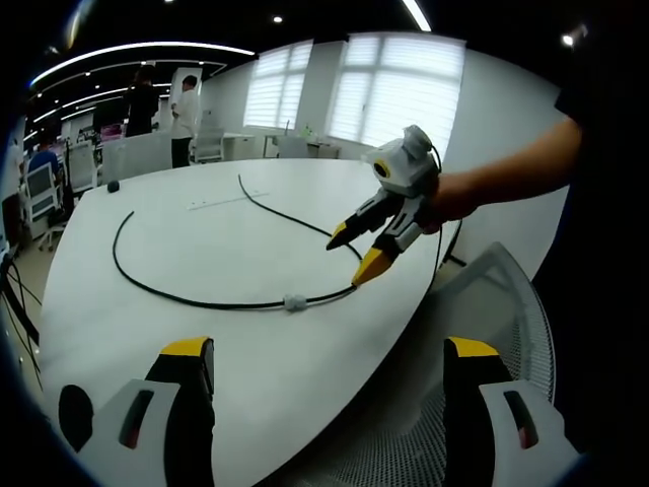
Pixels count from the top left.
Of the point at (364, 417) and the point at (443, 96), the lower depth value goes to the point at (364, 417).
The point at (348, 306) and the point at (443, 96) are 279.3 centimeters apart.
Seen from the camera, the point at (444, 117) lies at a depth of 194.5 centimeters.
The point at (348, 306) is at a depth of 32.9 centimeters.
Measured from the camera, the point at (322, 64) is 270.9 centimeters away.
The point at (444, 117) and the point at (261, 257) are 268.2 centimeters apart.
From the viewpoint of this photo, the point at (257, 244) is 43.3 centimeters away.
As the crow flies, the point at (257, 244) to the point at (364, 417) is 37.1 centimeters.
